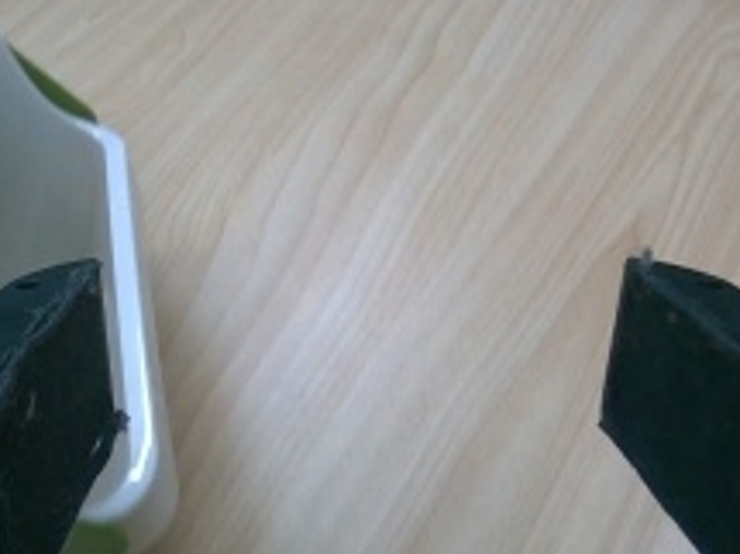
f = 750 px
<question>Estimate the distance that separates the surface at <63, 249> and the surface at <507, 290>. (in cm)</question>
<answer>15.1 centimetres</answer>
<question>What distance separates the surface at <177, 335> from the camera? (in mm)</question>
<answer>254 millimetres</answer>
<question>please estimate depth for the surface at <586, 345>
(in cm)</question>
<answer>23.6 centimetres</answer>
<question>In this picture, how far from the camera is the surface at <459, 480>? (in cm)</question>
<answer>21.1 centimetres</answer>
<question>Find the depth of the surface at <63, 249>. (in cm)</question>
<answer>25.0 centimetres</answer>
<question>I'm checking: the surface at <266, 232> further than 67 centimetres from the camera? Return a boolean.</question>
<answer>False</answer>
